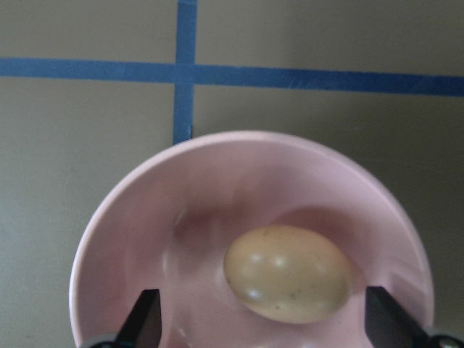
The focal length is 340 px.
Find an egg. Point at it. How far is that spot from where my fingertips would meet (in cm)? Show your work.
Where the fingertips would meet: pixel (259, 295), depth ≈ 16.0 cm
Egg: pixel (287, 272), depth ≈ 14.2 cm
Forward = object depth − fingertip depth = 14.2 − 16.0 = -1.8 cm
Right of the fingertips ≈ 1.0 cm
Down from the fingertips ≈ -1.7 cm
Distance = √(forward² + right² + down²) = √((-1.8)² + 1.0² + (-1.7)²) = 2.7 cm
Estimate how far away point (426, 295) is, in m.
0.122
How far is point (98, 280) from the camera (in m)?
0.139
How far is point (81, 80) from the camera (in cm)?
17.3
